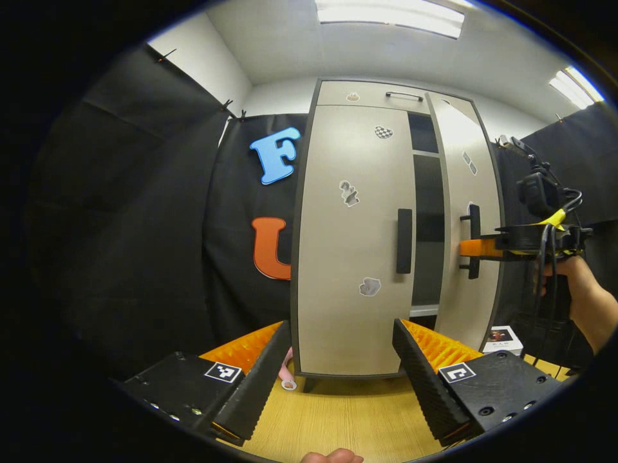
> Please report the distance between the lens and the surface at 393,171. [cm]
41.1
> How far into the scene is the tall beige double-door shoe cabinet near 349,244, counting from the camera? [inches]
16.2
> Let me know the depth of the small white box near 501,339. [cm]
40.5
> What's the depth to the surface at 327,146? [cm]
44.2
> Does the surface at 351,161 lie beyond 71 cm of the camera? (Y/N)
N
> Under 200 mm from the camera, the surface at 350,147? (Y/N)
N
